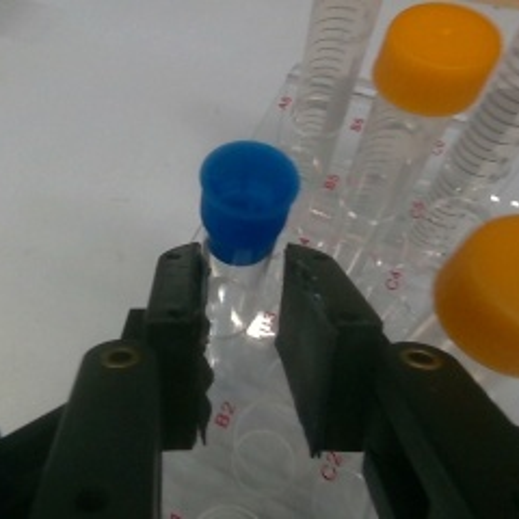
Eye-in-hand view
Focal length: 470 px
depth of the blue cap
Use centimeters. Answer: 6.7 cm, roughly.
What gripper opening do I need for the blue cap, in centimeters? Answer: Maybe 1.2 cm.
